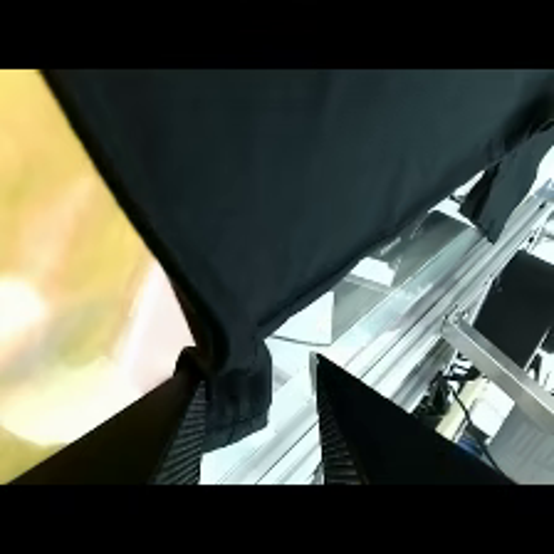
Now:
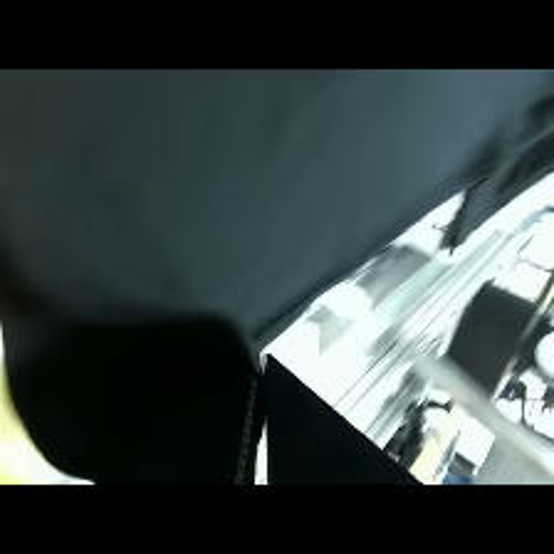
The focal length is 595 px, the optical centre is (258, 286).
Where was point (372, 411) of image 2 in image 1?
[396, 385]
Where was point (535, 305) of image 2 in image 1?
out of view
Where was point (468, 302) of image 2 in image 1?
[499, 273]
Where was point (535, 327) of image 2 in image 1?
out of view
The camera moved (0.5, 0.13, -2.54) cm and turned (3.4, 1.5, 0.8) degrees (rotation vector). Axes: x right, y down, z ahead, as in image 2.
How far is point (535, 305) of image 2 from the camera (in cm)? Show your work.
Match in image 1: out of view, so can't triangulate
Depth by eye ≈ 66.0 cm
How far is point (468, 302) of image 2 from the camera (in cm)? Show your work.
Match in image 1: (499, 273)
Lens distortion: small
Without the rotation = (499, 273) rotated by (-3.4, -1.5, -0.8) degrees = (481, 305)
Disparity in x = 481 - 468 = 13 px
Pixels from centre = 481 - 258 = 223 px
Depth = (focal length · move right - pixels from centre · move ahead) / disparity = (595 · 0.5 - 223 · (-2.54)) / 13 = (297.5 - (-566.42)) / 13 = 863.92 / 13 = 66.5 cm
